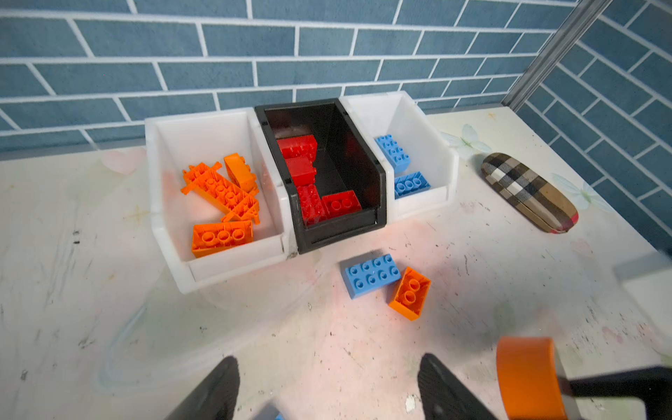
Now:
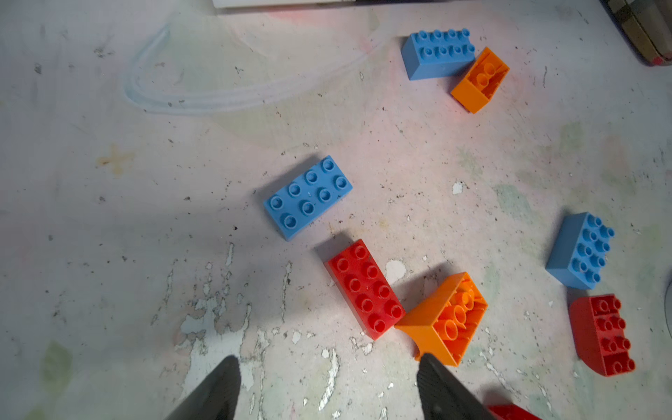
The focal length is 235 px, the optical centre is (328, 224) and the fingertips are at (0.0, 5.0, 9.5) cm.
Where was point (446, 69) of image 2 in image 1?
[380, 287]
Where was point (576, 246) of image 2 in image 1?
out of view
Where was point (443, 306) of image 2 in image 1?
out of view
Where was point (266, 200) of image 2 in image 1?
out of view
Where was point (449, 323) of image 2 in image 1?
out of view
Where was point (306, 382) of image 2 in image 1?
out of view
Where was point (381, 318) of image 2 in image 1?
out of view
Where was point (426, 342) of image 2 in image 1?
out of view
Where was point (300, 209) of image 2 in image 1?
out of view
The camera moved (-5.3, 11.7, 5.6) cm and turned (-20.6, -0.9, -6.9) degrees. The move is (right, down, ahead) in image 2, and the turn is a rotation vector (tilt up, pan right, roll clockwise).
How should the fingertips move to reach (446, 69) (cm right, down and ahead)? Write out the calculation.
Same point in image 1: (380, 287)
Lens distortion: small, but non-square pixels can throw off triangulation
Depth ≈ 23.3 cm
Right of the camera ≈ 11.7 cm
Down from the camera ≈ -14.4 cm
From the fingertips = (right, down, depth) - fingertips = (11.7, -14.4, 23.3) - (0.0, 5.0, 9.5) = (11.7, -19.4, 13.8) cm
Would closing now pinch that exact spot? no
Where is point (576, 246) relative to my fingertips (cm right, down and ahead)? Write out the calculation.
Same point in image 1: out of view, so can't triangulate
Depth ≈ 21.9 cm
Right of the camera ≈ 23.2 cm
Down from the camera ≈ 1.9 cm
From the fingertips = (right, down, depth) - fingertips = (23.2, 1.9, 21.9) - (0.0, 5.0, 9.5) = (23.2, -3.1, 12.4) cm
Would closing now pinch that exact spot? no
